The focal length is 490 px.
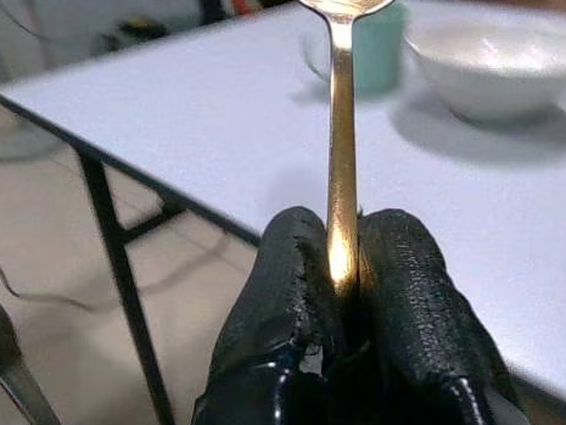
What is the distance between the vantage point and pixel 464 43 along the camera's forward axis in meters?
0.489

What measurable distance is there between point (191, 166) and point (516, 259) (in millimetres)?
260

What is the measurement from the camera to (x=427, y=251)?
75 mm

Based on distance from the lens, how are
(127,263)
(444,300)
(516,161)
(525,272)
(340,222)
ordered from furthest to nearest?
(127,263) > (516,161) > (525,272) > (340,222) > (444,300)

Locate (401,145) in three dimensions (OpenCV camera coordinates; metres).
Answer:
(0.102, -0.058, 0.421)

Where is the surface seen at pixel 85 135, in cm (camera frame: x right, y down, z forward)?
(-19.1, -7.5, 48.4)

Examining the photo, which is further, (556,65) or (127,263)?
(127,263)

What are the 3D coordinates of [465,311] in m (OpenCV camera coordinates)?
(0.024, 0.013, 0.065)

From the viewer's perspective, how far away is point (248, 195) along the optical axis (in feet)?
1.216

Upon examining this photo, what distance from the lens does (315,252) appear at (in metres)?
0.077

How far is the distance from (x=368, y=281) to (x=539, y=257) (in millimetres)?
252

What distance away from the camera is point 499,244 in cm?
29.9

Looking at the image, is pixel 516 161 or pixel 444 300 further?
pixel 516 161

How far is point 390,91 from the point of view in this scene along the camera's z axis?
1.669ft

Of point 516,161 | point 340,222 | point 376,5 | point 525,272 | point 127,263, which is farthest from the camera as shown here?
point 127,263

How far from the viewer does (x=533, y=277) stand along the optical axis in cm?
27.2

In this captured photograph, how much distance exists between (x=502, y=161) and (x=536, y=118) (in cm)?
9.3

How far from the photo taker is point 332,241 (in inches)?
3.58

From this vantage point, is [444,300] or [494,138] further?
[494,138]

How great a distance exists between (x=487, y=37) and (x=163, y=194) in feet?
1.165

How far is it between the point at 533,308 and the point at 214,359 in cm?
23.6

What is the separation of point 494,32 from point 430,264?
0.494 m

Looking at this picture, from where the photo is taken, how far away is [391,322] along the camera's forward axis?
6.4 cm
